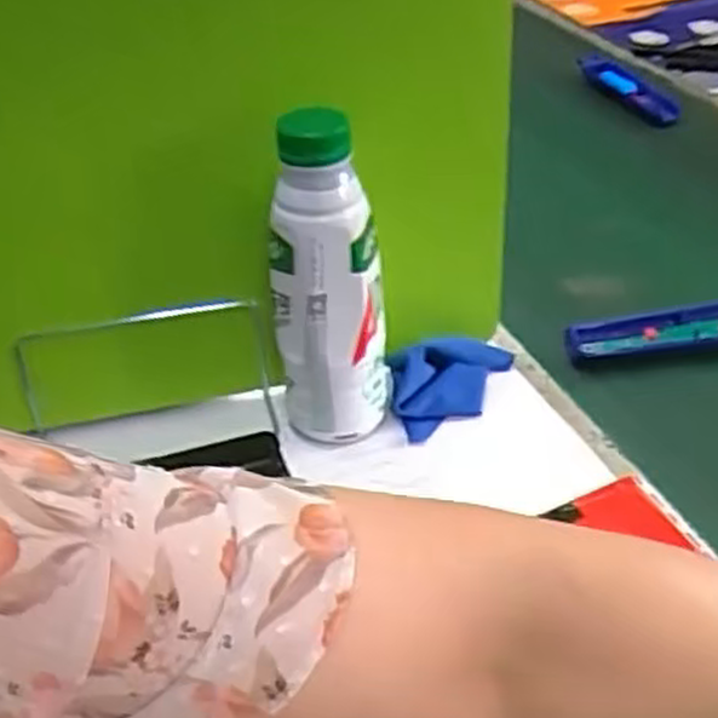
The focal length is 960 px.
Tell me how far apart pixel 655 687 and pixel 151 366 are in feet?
1.370

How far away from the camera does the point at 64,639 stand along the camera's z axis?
0.248 m

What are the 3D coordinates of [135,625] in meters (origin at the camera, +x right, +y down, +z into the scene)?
(-0.062, 0.073, 0.261)

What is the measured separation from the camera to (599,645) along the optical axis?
319 mm

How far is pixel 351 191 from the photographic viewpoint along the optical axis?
52.5cm

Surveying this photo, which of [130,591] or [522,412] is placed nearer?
[130,591]

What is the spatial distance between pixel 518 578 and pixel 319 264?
263mm

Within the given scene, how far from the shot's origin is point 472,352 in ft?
2.088

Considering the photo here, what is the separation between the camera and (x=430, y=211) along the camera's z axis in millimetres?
598

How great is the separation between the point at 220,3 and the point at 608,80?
0.755m

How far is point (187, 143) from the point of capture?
1.861 ft

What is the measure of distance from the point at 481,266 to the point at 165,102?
22.5 centimetres

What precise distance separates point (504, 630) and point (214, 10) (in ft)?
0.995

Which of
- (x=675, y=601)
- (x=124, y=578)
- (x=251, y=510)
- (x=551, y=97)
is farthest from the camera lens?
(x=551, y=97)

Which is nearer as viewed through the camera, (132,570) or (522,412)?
(132,570)

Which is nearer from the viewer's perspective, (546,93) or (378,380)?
(378,380)

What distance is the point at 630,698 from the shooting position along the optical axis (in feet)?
1.065

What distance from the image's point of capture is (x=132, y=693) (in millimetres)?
269

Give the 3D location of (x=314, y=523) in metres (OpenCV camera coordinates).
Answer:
(-0.014, 0.051, 0.295)

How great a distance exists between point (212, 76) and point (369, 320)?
160 millimetres

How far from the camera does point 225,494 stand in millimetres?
295

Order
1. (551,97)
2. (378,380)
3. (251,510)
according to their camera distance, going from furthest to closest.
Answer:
(551,97), (378,380), (251,510)

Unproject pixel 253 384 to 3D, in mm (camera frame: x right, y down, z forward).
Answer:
(-71, 17, 645)
